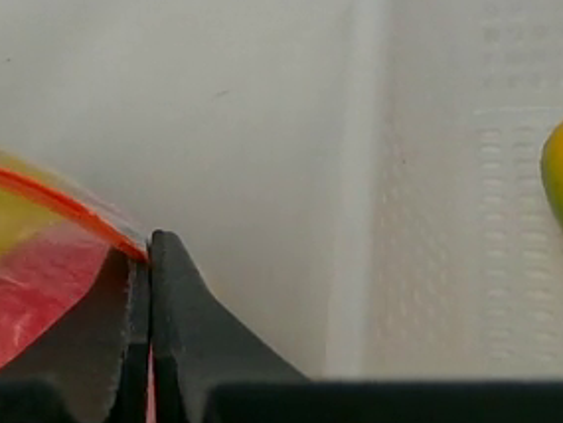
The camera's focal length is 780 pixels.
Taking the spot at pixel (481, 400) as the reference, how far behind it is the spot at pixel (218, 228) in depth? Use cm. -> 36.7
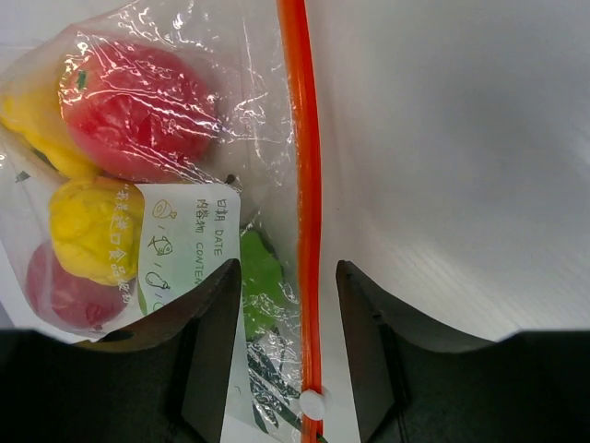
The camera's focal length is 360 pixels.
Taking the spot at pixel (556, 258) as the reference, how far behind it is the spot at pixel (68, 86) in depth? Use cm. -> 3.9
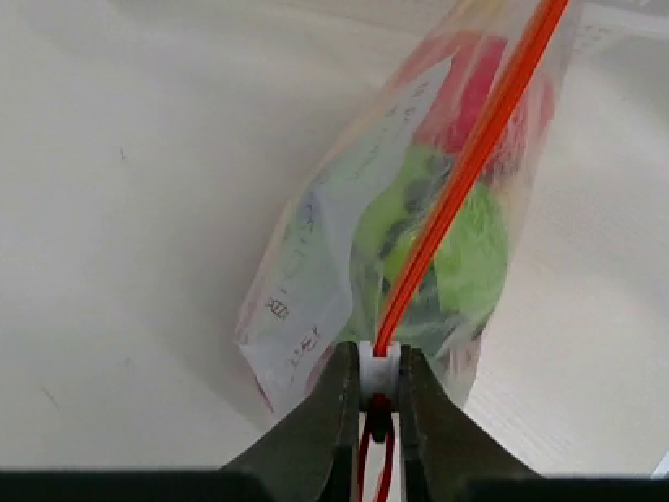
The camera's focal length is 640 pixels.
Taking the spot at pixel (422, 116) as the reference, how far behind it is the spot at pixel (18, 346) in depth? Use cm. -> 19.2
